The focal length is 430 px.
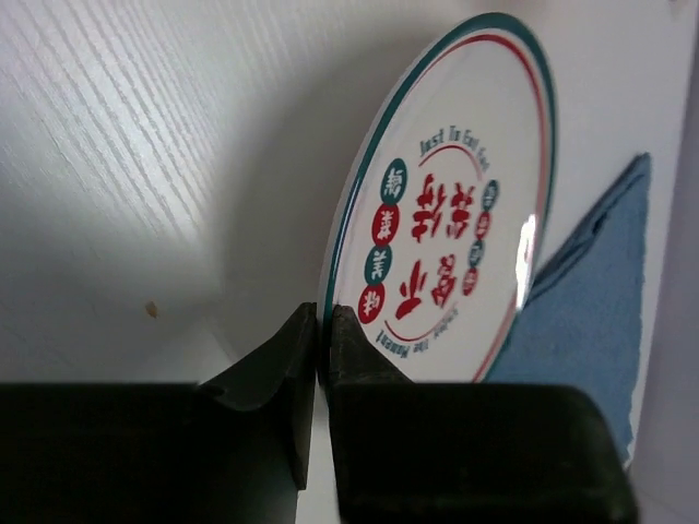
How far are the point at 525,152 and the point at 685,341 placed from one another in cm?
51.2

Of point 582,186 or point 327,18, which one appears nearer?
point 327,18

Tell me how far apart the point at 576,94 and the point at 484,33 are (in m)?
0.136

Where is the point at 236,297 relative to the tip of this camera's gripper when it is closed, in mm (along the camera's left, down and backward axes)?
(35, -5, -14)

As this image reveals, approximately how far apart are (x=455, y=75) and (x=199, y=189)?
0.115 meters

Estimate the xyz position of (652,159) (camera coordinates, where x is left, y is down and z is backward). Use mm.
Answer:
(-288, -98, -393)

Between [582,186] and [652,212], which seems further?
[652,212]

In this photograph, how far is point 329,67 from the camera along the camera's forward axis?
0.161 meters

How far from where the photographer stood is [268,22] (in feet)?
0.468

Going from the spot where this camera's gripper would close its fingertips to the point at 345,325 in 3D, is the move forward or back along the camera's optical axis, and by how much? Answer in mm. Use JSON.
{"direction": "back", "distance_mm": 32}

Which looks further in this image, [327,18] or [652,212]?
[652,212]

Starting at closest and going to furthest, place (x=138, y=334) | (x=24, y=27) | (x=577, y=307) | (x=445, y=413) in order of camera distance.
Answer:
(x=445, y=413), (x=24, y=27), (x=138, y=334), (x=577, y=307)

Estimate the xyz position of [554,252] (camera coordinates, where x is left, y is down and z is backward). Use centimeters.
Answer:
(-15.7, -1.0, -31.5)

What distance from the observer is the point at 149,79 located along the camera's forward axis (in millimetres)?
126

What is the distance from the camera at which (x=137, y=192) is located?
0.434ft

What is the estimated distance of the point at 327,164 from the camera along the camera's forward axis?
172 millimetres

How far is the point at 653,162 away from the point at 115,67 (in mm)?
453

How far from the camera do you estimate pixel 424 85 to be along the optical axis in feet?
0.551

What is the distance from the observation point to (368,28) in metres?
0.167

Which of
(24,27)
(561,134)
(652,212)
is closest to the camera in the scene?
(24,27)

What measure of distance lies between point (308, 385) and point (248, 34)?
0.113 m

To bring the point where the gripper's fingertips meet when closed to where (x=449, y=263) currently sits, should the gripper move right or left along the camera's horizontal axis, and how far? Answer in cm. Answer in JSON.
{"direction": "right", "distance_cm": 6.3}

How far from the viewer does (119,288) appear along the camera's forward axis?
13.7cm

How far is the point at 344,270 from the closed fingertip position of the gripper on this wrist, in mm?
24

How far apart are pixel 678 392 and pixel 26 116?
2.649 feet

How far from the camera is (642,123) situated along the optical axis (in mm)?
358

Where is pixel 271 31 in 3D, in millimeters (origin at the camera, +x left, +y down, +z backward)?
(24, -80, -144)
